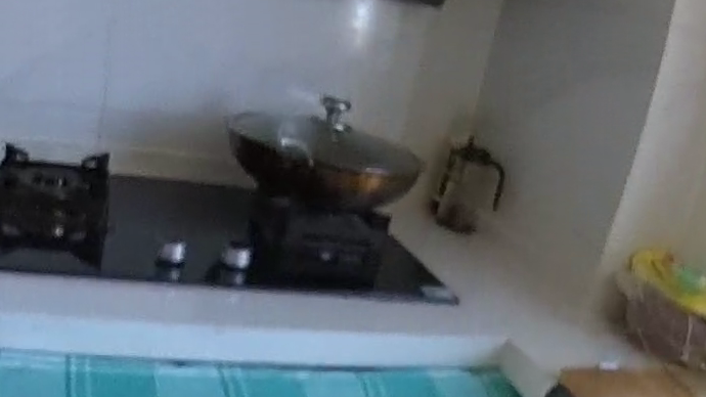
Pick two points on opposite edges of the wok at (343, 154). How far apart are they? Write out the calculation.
True size ≈ 30.3 cm
Endpoints: (229, 145), (420, 160)
Size in pixels = sqrt((420 - 229)^2 + (160 - 145)^2) = 192 px
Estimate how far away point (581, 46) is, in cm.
99.0
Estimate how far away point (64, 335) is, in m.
0.671
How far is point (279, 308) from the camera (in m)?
0.787
